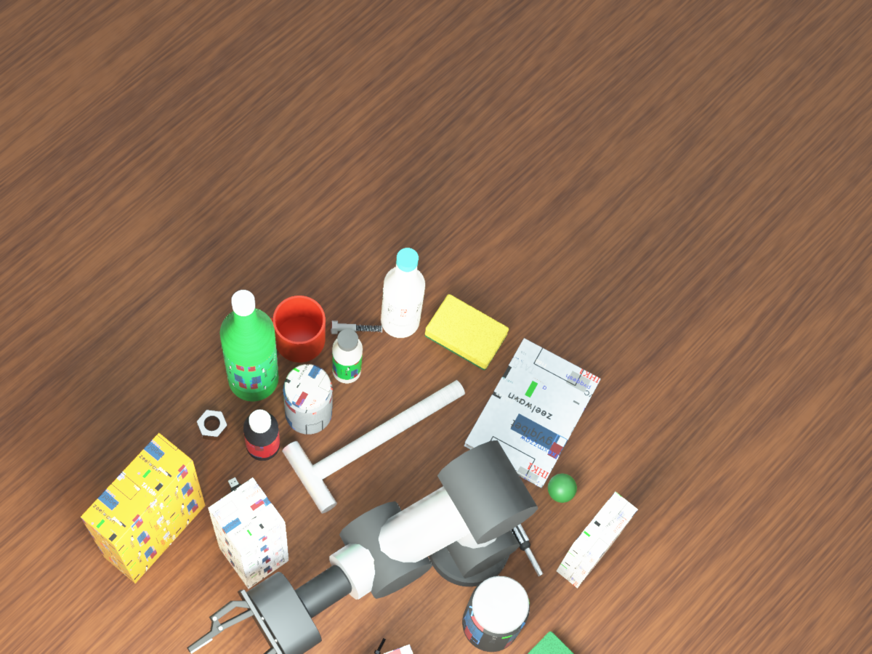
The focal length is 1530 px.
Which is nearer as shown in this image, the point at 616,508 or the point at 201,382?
the point at 616,508

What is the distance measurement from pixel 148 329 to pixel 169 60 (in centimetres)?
47.2

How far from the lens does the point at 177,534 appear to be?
2199 millimetres

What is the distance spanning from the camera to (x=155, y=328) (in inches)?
91.44

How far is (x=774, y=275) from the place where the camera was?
2.425 meters

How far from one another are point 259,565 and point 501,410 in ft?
1.437

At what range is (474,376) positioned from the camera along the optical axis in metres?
2.327

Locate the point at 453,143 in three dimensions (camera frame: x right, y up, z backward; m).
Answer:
(0.028, 0.297, -2.474)

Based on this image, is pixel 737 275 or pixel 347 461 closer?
pixel 347 461

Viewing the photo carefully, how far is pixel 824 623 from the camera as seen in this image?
2.222 meters

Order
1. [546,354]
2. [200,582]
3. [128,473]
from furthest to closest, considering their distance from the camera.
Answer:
[546,354]
[200,582]
[128,473]

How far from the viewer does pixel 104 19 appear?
2516 millimetres

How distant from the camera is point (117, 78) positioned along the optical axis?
8.127 ft

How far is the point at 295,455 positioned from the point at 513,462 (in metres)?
0.322

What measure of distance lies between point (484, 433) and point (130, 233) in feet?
2.079

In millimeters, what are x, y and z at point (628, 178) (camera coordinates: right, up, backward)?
(312, 240, -2471)

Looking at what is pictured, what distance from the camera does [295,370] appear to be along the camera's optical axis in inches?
85.82

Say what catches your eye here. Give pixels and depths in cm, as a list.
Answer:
- bottle (261, 435): 217.0 cm
- book (534, 410): 229.6 cm
